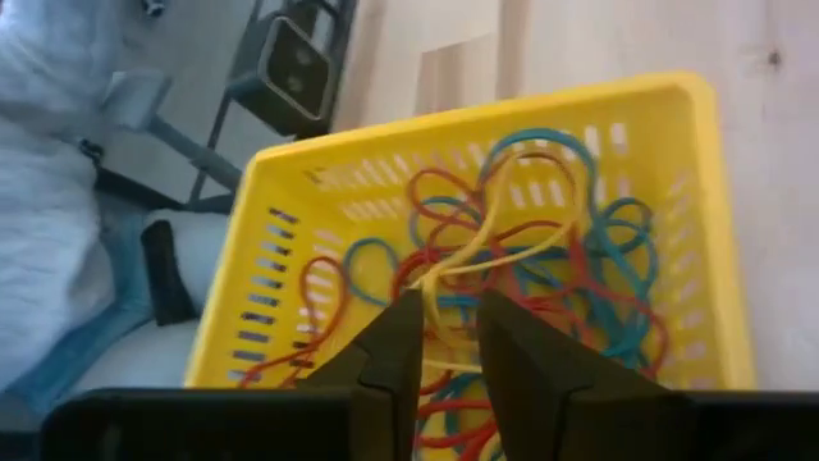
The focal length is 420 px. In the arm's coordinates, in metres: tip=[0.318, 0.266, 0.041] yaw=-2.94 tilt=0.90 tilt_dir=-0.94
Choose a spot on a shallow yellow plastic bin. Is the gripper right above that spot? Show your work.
Shallow yellow plastic bin: at (323, 196)
Where the gripper would land: (504, 337)
Gap right in the picture ≈ -0.064 m
Gap up in the picture ≈ 0.059 m
Picture right, in the arm's axes = (cos(yaw), sin(yaw)) = (cos(-2.94), sin(-2.94)) = (-0.980, -0.200)
Picture up, in the arm's axes = (-sin(yaw), cos(yaw)) = (0.200, -0.980)
Move = gap right * picture right + gap up * picture up = -0.064 * (-0.980, -0.200) + 0.059 * (0.200, -0.980) = (0.075, -0.045) m
Target = tip + move = (0.318, 0.266) + (0.075, -0.045) = (0.393, 0.221) m
Distance to move = sqrt(0.075^2 + (-0.045)^2) = 0.087 m
Lined up (within 0.02 m)? 0.087 >= 0.02, so no
